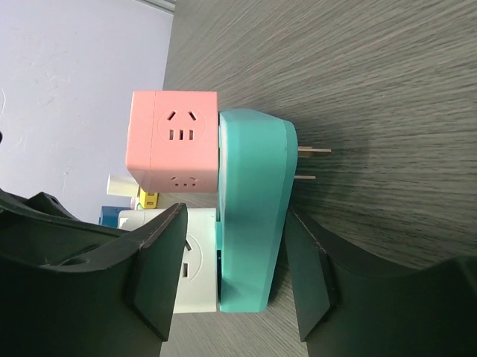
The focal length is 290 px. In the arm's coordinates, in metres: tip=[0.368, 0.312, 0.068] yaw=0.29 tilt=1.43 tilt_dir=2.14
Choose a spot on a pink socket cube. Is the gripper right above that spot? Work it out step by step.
Pink socket cube: pixel (173, 135)
Spot straight below the gripper: (234, 213)
Gap right in the image ≈ -0.022 m
Gap up in the image ≈ 0.048 m
Image right, in the arm's axes = (cos(yaw), sin(yaw)) = (cos(0.29), sin(0.29)) = (0.958, 0.286)
Image up, in the arm's axes = (-sin(yaw), cos(yaw)) = (-0.286, 0.958)
Move = gap right · image right + gap up · image up = -0.022 · (0.958, 0.286) + 0.048 · (-0.286, 0.958) = (-0.035, 0.040) m
Target = tip + move = (0.368, 0.312) + (-0.035, 0.040) = (0.333, 0.352) m
Length of the move = √((-0.035)² + 0.040²) = 0.053 m
Lined up (within 0.02 m)? 0.053 ≥ 0.02, so no
